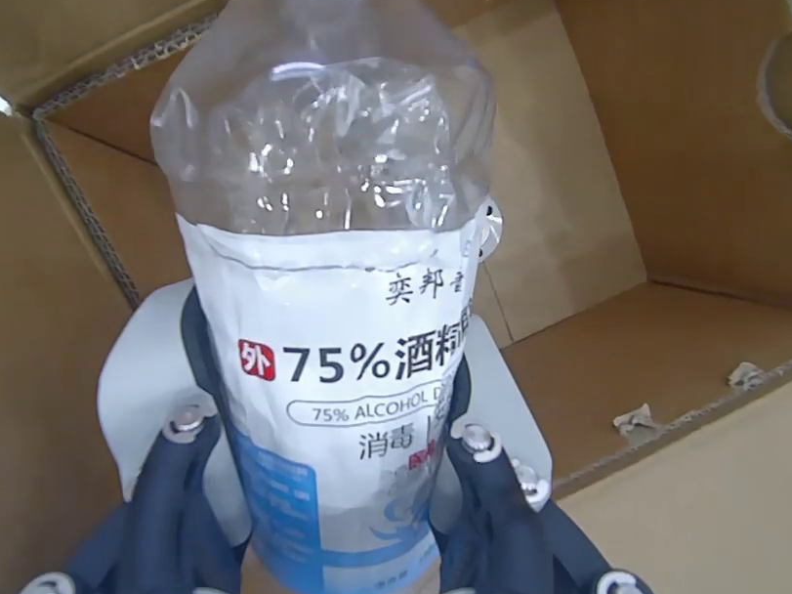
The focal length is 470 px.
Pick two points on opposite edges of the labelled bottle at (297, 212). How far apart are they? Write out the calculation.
Physical size ≈ 5.1 cm
Edge pixels: (177, 212), (479, 212)
Size in the image = 479 - 177 = 302 px
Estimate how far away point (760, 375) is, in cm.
19.5
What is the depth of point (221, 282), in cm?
8.1
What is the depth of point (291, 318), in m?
0.08
